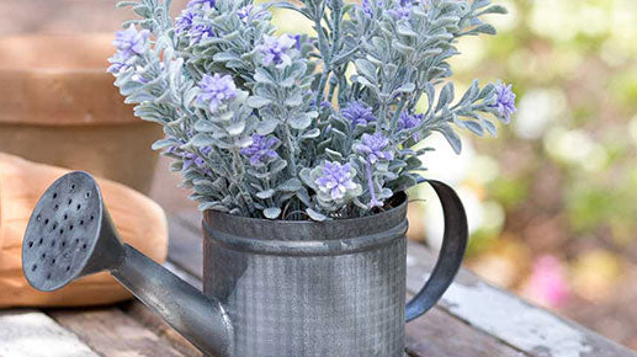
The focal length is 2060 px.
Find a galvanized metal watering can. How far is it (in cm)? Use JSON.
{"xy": [266, 293], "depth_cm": 101.0}
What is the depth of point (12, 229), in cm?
116.1
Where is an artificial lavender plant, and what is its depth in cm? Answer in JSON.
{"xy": [313, 79], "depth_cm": 103.0}
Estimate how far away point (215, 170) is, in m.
1.009
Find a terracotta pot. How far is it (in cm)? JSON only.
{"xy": [48, 105], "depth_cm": 123.6}
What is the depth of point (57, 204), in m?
1.022
